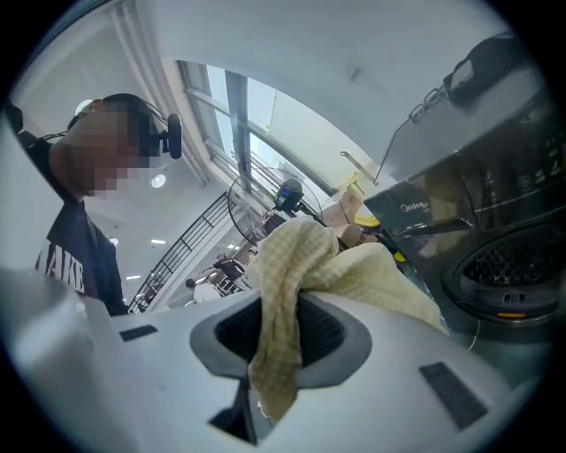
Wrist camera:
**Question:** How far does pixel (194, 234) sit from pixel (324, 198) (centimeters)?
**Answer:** ~491.2 cm

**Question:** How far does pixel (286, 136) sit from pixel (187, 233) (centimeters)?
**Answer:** ~503.0 cm

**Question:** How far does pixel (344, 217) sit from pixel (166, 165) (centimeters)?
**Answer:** ~522.9 cm

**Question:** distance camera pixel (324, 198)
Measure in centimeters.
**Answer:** ~197.7 cm

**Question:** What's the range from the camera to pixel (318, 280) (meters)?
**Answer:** ~0.099 m

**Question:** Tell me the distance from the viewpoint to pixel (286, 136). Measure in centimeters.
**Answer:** ~156.7 cm

